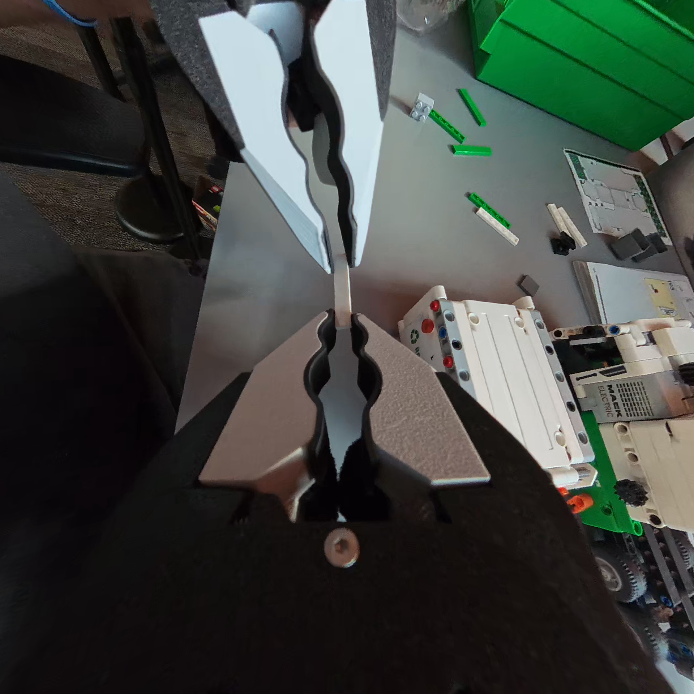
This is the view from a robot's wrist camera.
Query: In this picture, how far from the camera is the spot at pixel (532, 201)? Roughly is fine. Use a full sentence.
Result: The camera is separated from the spot at pixel (532, 201) by 30 centimetres.
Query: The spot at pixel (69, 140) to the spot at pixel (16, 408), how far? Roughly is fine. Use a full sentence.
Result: The distance of the spot at pixel (69, 140) from the spot at pixel (16, 408) is about 21 centimetres.
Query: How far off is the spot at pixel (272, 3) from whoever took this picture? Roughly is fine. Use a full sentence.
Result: The depth of the spot at pixel (272, 3) is 11 centimetres.
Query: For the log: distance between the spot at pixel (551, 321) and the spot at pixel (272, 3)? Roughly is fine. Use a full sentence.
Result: The estimated distance from the spot at pixel (272, 3) to the spot at pixel (551, 321) is 28 centimetres.
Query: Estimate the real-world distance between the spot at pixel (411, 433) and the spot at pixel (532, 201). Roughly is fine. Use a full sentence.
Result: The vector from the spot at pixel (411, 433) to the spot at pixel (532, 201) has a length of 34 centimetres.
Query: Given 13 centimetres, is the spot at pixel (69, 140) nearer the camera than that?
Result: no
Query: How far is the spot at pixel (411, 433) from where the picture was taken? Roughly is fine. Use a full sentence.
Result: Measured from the camera, the spot at pixel (411, 433) is 7 centimetres away.
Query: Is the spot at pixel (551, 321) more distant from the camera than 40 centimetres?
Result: no
